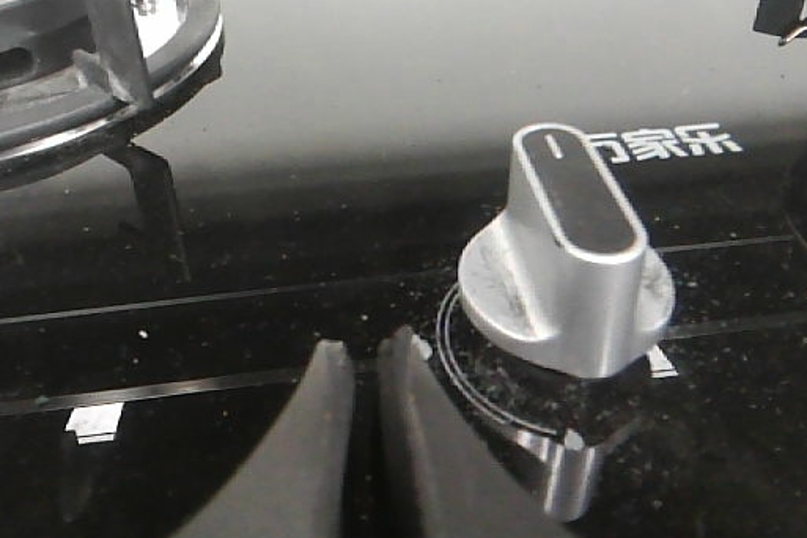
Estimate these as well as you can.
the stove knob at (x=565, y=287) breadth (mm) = 39
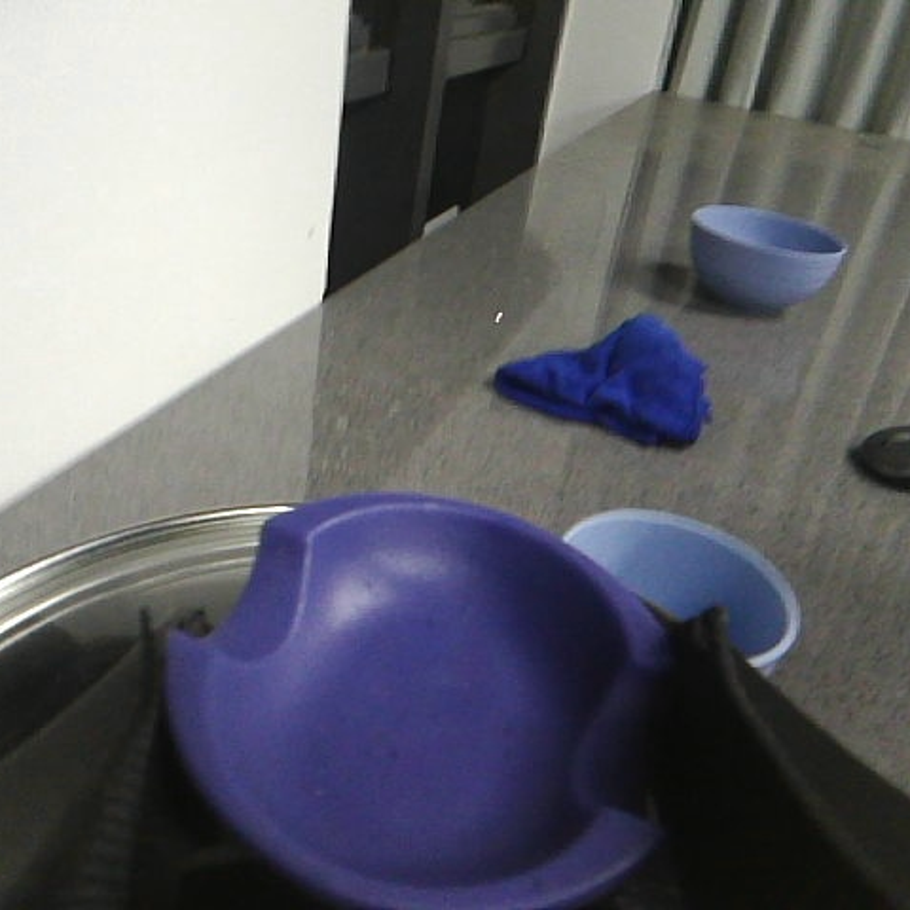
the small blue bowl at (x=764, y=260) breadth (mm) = 133
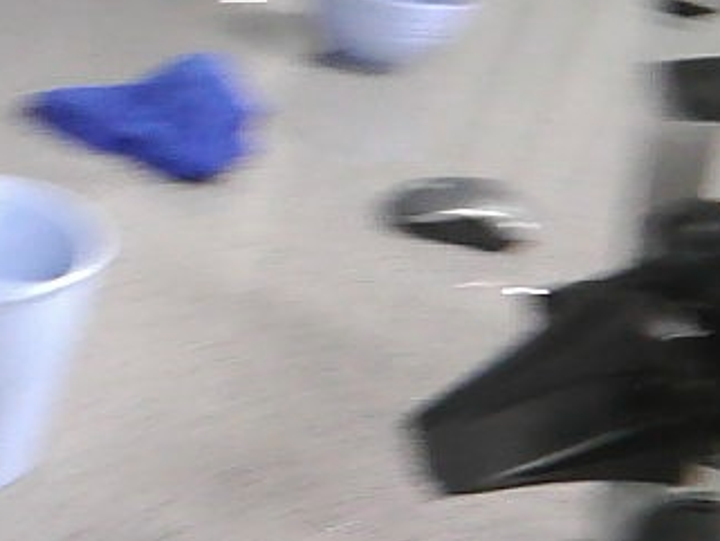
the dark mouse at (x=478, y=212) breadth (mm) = 46
